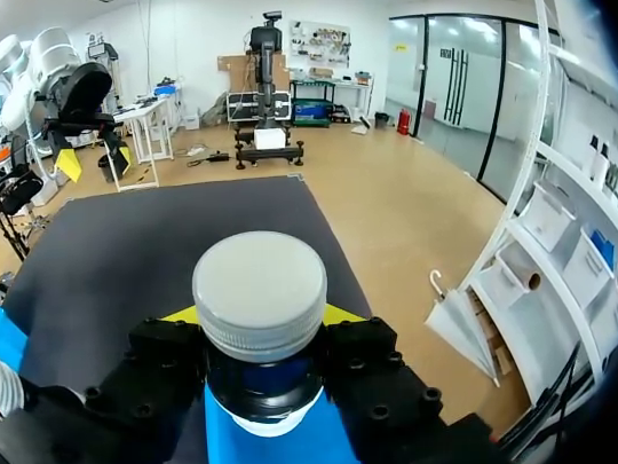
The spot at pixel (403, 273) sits 4.6 ft from the camera.
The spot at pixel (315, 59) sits 11.0 ft from the camera.
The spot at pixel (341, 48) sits 10.9 ft from the camera.
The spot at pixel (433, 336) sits 3.5 ft from the camera.
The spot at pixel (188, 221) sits 1.4 ft from the camera.
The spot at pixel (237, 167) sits 7.5 ft from the camera.
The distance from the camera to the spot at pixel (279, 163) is 7.9 ft.
